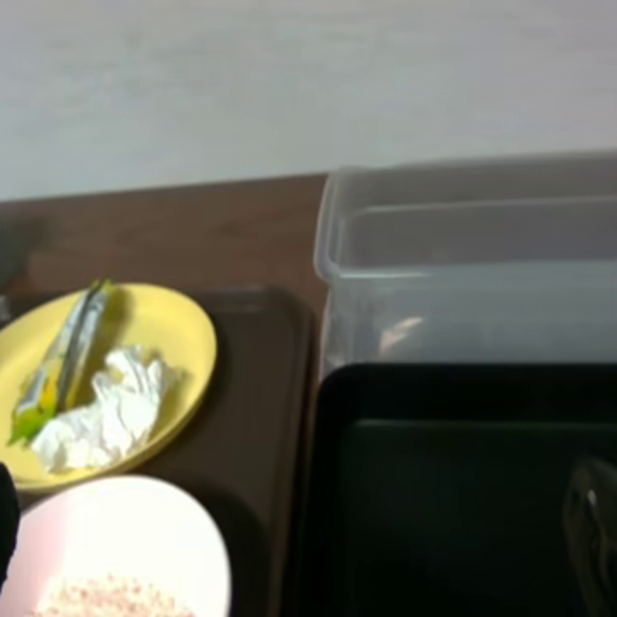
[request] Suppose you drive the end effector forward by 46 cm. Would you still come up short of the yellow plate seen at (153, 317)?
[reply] No.
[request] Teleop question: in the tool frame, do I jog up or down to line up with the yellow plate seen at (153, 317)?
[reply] Down.
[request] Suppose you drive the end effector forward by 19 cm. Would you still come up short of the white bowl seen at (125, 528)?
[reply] No.
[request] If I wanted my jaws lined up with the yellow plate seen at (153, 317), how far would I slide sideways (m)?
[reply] Left 0.100 m.
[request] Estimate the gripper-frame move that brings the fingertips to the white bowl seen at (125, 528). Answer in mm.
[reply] Left 77 mm; down 143 mm; forward 131 mm.
